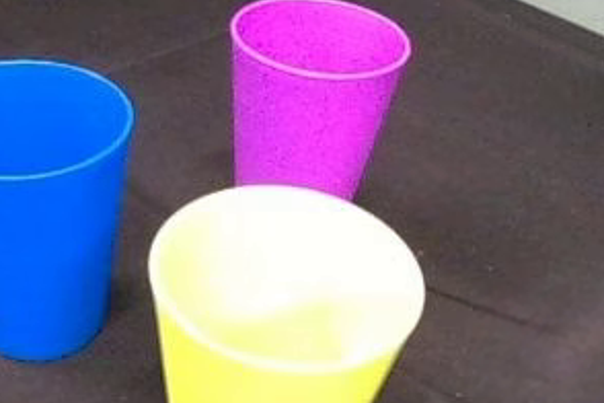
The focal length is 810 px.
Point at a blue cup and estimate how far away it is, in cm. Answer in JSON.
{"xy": [23, 206], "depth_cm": 21.5}
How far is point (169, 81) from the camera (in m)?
0.417
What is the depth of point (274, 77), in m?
0.268
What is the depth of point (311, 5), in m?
0.313
